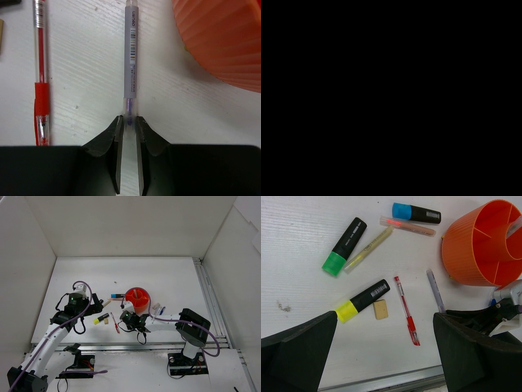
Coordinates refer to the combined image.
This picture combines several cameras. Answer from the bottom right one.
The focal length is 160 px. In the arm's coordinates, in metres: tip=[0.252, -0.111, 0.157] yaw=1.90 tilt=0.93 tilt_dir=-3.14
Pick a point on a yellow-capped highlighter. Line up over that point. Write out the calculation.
Yellow-capped highlighter: at (363, 300)
Where the gripper would land: (356, 304)
Offset right in the image ≈ 0.011 m
Offset up in the image ≈ 0.008 m
Image right, in the arm's axes = (cos(yaw), sin(yaw)) = (cos(1.90), sin(1.90)) = (-0.323, 0.946)
Image up, in the arm's axes = (-sin(yaw), cos(yaw)) = (-0.946, -0.323)
Move = offset right × image right + offset up × image up = 0.011 × (-0.323, 0.946) + 0.008 × (-0.946, -0.323) = (-0.011, 0.008) m
New position = tip + move = (0.252, -0.111) + (-0.011, 0.008) = (0.241, -0.103) m
Length of the move = √((-0.011)² + 0.008²) = 0.014 m
Lined up already (within 0.02 m)? 0.014 < 0.02, so yes
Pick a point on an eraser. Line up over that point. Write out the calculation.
Eraser: at (380, 309)
Where the gripper would land: (356, 304)
Offset right in the image ≈ 0.044 m
Offset up in the image ≈ -0.009 m
Image right, in the arm's axes = (cos(yaw), sin(yaw)) = (cos(1.90), sin(1.90)) = (-0.323, 0.946)
Image up, in the arm's axes = (-sin(yaw), cos(yaw)) = (-0.946, -0.323)
Move = offset right × image right + offset up × image up = 0.044 × (-0.323, 0.946) + (-0.009) × (-0.946, -0.323) = (-0.006, 0.045) m
New position = tip + move = (0.252, -0.111) + (-0.006, 0.045) = (0.246, -0.066) m
Length of the move = √((-0.006)² + 0.045²) = 0.045 m
Lined up already (within 0.02 m)? 0.045 ≥ 0.02, so no
